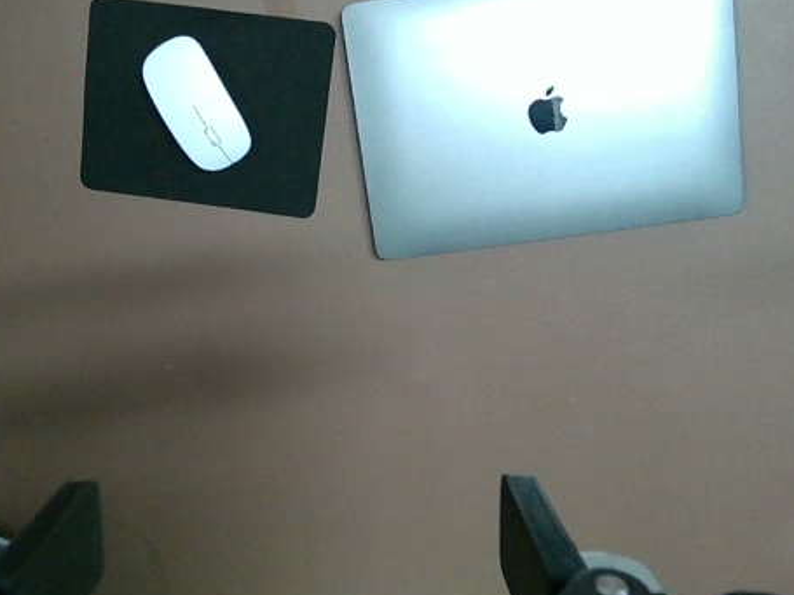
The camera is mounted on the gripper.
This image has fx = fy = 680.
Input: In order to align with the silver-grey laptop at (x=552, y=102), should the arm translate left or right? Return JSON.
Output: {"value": "right"}
